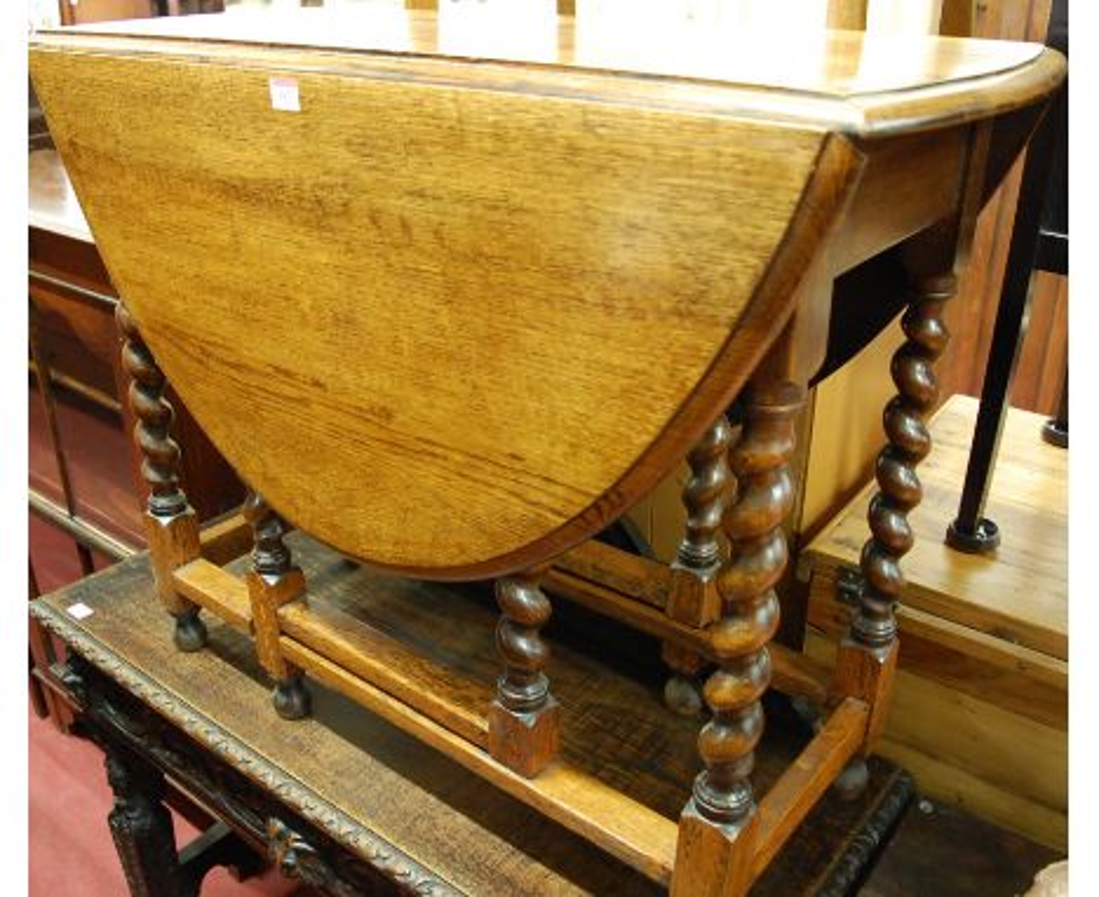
Query: Where along the depth axis is the carved table leg at pixel x=893, y=506, counting from the camera? Give it in feet. A rough figure will do.
Result: 6 ft
Query: For point x=881, y=658 and point x=496, y=501, which is farther from the camera?
Result: Point x=881, y=658
Query: How far into the scene is point x=304, y=179, counting from the camera? Give it in feet. A rough figure will do.
Result: 5 ft
Query: What's the distance to point x=459, y=501 from the camera position? Give it in feet. A rough figure will do.
Result: 5 ft
Query: Determine the distance from point x=881, y=658 to point x=496, y=501. Give it in feet. A rough figure will do.
Result: 2 ft
